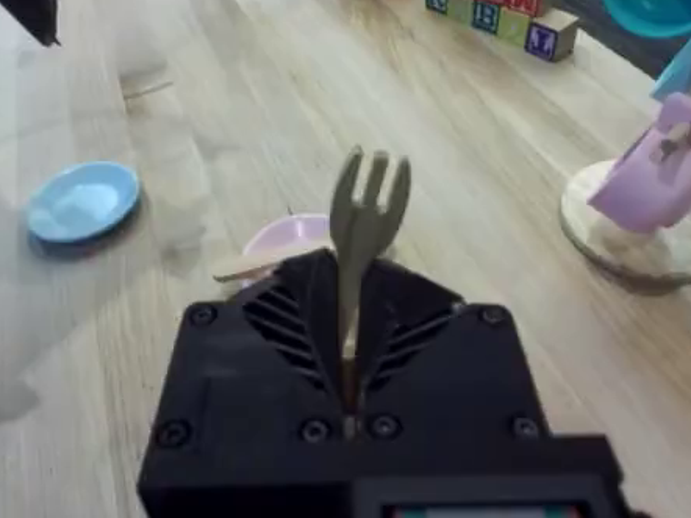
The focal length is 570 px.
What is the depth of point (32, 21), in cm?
25.1
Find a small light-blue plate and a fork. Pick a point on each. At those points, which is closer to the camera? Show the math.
Small light-blue plate: pixel (83, 202), depth ≈ 41.1 cm
Fork: pixel (365, 223), depth ≈ 18.2 cm
Depths: 18.2 < 41.1
Answer: fork
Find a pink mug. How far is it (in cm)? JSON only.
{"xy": [646, 194], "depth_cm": 27.9}
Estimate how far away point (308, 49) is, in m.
0.54
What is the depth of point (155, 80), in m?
0.52
